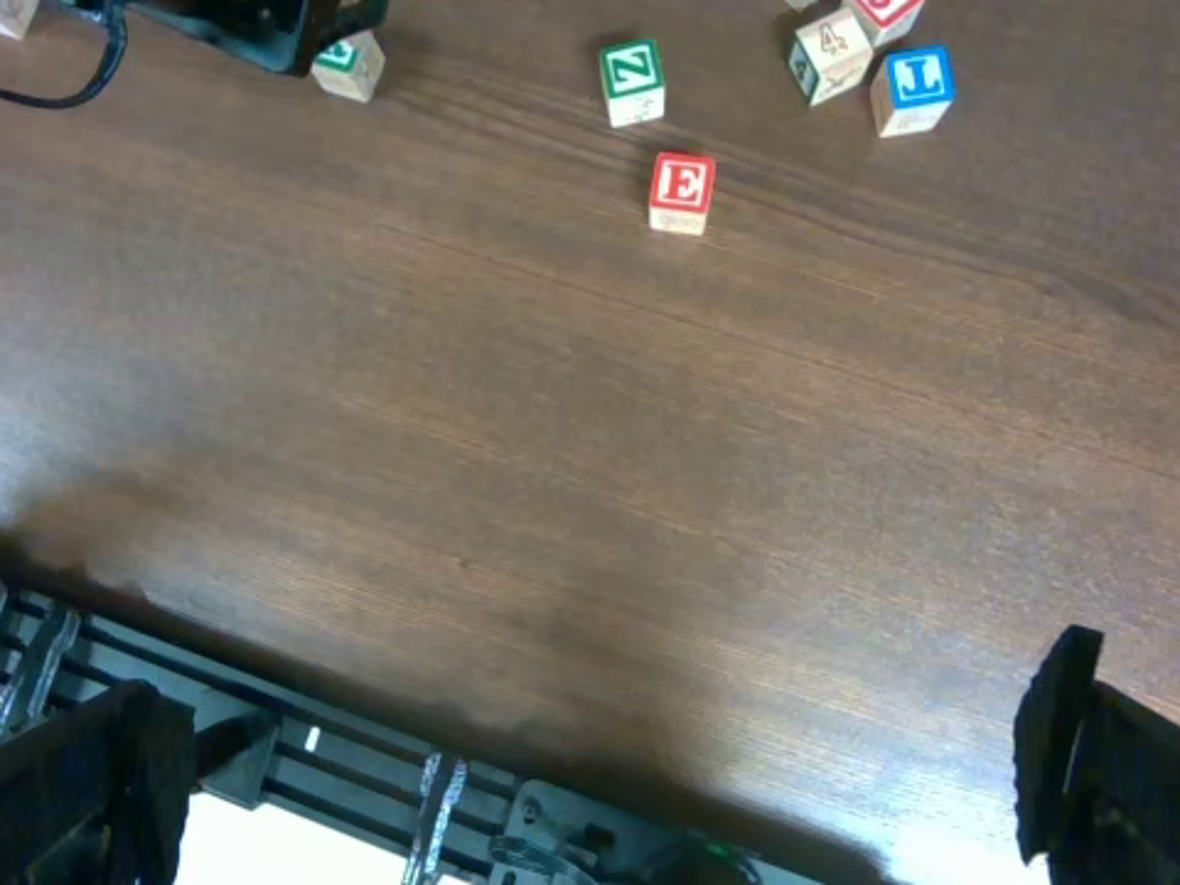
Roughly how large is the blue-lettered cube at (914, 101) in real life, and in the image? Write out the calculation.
Actual size: about 3.9 cm
Endpoints: (906, 53), (919, 131)
Apparent size = sqrt((919 - 906)^2 + (131 - 53)^2) = 79 px
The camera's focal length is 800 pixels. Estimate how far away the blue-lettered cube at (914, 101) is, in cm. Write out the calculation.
Depth = focal length * actual size / apparent size = 800 * 3.9 / 79 = 39.5 cm
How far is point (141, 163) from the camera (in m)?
0.481
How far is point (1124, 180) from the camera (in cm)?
41.9
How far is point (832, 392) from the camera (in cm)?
42.3
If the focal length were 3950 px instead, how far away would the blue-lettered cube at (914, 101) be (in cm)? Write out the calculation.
Depth = focal length * actual size / apparent size = 3950 * 3.9 / 79 = 195.0 cm
